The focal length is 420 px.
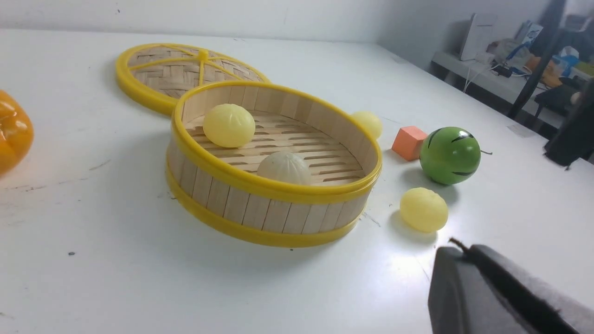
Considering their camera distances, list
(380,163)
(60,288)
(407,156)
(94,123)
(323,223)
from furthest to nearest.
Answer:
(407,156) → (94,123) → (380,163) → (323,223) → (60,288)

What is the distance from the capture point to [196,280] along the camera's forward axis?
1.086 ft

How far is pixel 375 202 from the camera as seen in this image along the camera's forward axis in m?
0.492

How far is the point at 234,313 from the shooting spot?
315 mm

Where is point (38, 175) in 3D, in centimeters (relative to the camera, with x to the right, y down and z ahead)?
(-23.3, 0.3, 37.6)

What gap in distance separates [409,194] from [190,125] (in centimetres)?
25.4

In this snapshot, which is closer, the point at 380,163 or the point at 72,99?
the point at 380,163

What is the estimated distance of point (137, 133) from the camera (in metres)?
0.473

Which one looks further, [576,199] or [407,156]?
[576,199]

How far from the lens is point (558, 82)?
1447 millimetres

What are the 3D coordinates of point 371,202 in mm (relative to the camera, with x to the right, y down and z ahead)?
(85, 35, 490)

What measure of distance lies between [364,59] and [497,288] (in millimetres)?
938

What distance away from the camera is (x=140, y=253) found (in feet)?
1.109

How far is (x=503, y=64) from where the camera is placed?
4.648ft

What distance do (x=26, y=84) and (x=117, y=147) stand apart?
0.158 m

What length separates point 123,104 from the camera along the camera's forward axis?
20.31 inches

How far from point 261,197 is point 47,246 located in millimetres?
166

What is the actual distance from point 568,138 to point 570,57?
1.510 m

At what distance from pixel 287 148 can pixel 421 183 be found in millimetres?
197

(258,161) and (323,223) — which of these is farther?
(258,161)

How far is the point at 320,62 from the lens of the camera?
868mm

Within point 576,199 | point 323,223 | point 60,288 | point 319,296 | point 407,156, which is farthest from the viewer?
point 576,199

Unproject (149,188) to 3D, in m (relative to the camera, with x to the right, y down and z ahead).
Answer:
(-0.144, 0.015, 0.404)
